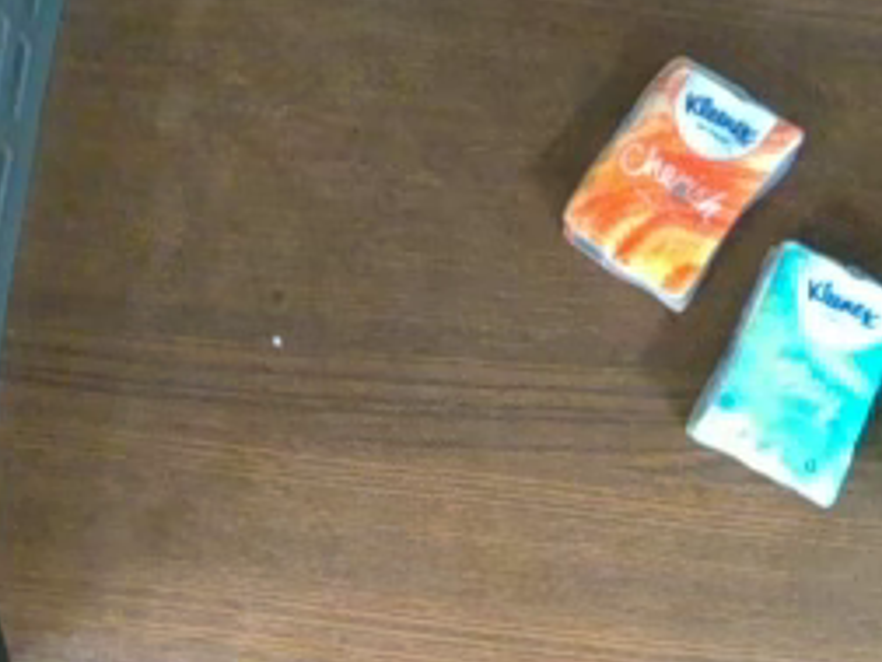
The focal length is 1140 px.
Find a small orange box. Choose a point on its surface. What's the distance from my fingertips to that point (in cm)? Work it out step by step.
Where the fingertips would meet: pixel (567, 636), depth ≈ 9.5 cm
Small orange box: pixel (694, 159), depth ≈ 39.6 cm
Ahead = object depth − fingertip depth = 39.6 − 9.5 = 30.1 cm
Right of the fingertips ≈ 4.1 cm
Down from the fingertips ≈ -6.0 cm
Total distance = √(ahead² + right² + down²) = √(30.1² + 4.1² + (-6.0)²) = 31.0 cm
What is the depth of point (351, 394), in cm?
40.1
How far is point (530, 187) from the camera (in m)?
0.418
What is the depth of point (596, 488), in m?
0.398
